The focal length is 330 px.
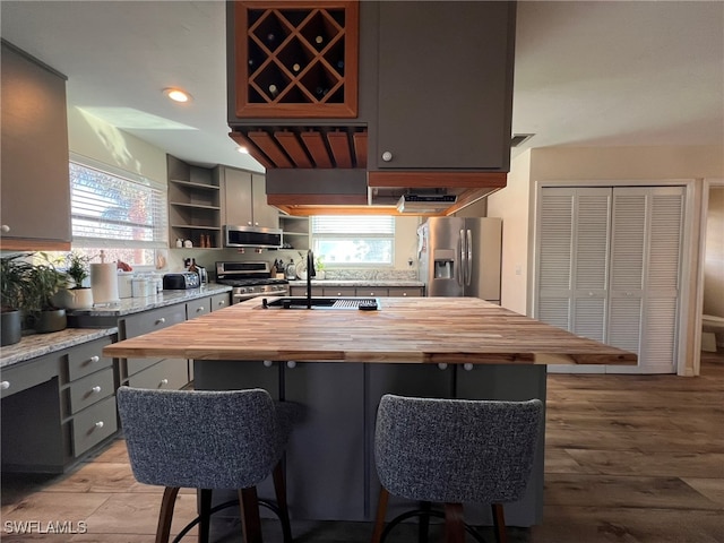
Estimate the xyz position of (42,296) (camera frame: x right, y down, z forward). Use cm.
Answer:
(-186, 15, 192)

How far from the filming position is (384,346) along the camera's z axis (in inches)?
47.7

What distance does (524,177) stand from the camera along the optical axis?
11.4 feet

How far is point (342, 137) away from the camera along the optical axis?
1.63m

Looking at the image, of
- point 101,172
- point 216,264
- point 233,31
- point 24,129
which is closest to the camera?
point 233,31

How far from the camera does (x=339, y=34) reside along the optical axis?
146 cm

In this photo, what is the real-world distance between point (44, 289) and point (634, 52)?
3.51 m

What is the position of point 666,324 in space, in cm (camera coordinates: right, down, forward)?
(314, 54, 341)

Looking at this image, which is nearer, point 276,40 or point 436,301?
point 276,40

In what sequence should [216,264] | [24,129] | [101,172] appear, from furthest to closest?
[216,264] → [101,172] → [24,129]

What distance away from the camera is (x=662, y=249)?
334 cm

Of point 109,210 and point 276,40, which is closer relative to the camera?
point 276,40

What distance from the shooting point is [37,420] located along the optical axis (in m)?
1.86

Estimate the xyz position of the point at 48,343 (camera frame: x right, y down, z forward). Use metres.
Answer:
(-1.69, 0.39, 1.79)

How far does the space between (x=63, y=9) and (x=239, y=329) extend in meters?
1.67

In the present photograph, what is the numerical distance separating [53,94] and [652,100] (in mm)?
3920

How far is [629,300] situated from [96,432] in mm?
4665

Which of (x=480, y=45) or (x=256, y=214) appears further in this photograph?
(x=256, y=214)

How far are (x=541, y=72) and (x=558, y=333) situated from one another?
1.55 m

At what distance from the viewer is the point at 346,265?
16.0 ft

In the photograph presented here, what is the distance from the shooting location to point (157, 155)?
3498mm

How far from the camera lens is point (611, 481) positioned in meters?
1.88

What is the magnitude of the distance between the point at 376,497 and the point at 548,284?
2.80 metres
